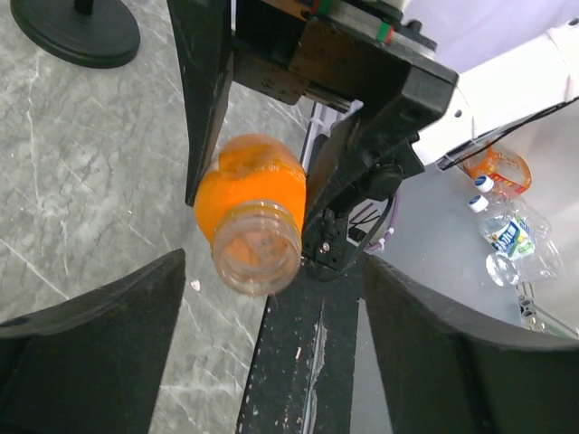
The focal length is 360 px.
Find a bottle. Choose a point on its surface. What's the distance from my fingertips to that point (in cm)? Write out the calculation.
Where the fingertips would meet: pixel (274, 261), depth ~ 14.9 cm
Bottle: pixel (250, 199), depth ~ 16.1 cm
Forward = object depth - fingertip depth = 16.1 - 14.9 = 1.2 cm
Right of the fingertips ~ -1.1 cm
Down from the fingertips ~ -2.7 cm
Total distance = sqrt(forward**2 + right**2 + down**2) = sqrt(1.2**2 + (-1.1)**2 + (-2.7)**2) = 3.2 cm
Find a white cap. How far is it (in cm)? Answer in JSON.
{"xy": [479, 202], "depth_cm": 65.5}
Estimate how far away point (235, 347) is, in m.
0.318
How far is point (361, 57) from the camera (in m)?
0.134
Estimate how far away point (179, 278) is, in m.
0.142
